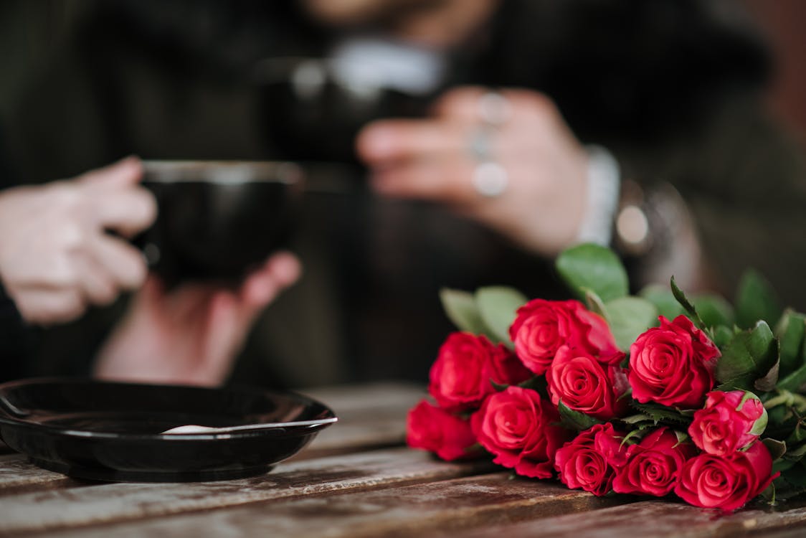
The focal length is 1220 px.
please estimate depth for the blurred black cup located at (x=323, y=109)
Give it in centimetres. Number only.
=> 76.8
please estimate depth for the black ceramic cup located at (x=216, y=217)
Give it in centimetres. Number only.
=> 67.8
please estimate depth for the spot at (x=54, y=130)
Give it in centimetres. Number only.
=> 112.2
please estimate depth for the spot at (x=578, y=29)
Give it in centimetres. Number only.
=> 115.0
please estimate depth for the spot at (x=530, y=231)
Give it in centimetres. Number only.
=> 96.3
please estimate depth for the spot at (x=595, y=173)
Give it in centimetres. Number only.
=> 98.6
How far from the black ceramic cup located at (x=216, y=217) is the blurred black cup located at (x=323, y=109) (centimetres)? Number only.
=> 12.7
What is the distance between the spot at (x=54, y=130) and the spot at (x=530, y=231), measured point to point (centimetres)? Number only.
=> 46.1
